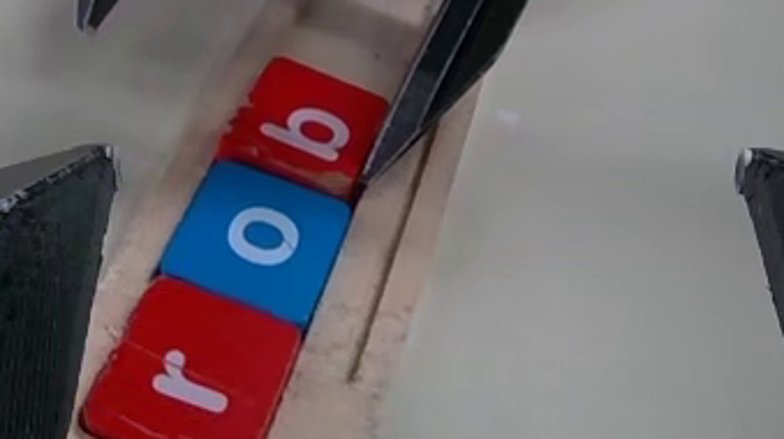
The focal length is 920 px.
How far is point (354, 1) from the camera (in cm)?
24.3
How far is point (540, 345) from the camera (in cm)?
18.7
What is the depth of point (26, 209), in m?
0.078
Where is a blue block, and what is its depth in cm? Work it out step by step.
Pixel: (257, 239)
Edge pixels: (187, 212), (330, 267)
Size in the image = sqrt((330 - 187)**2 + (267 - 212)**2) = 153 px
Physical size ~ 3.1 cm
Distance from the camera = focal length * physical size / size in the image = 920 * 3.1 / 153 = 18.6 cm
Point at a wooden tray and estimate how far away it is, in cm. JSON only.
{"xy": [350, 8], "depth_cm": 24.0}
